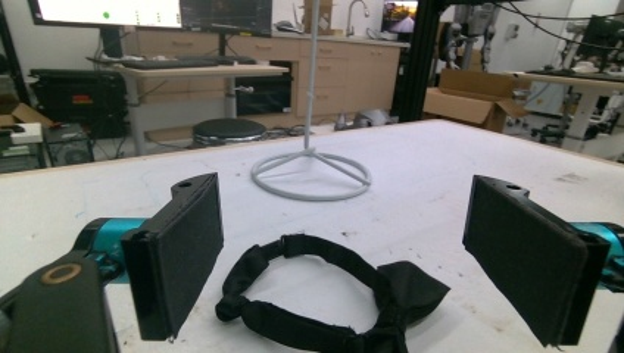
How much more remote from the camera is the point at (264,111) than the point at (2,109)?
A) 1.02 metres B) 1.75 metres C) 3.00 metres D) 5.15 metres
A
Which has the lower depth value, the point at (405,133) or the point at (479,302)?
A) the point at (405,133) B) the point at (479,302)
B
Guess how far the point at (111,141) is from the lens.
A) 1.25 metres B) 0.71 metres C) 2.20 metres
C
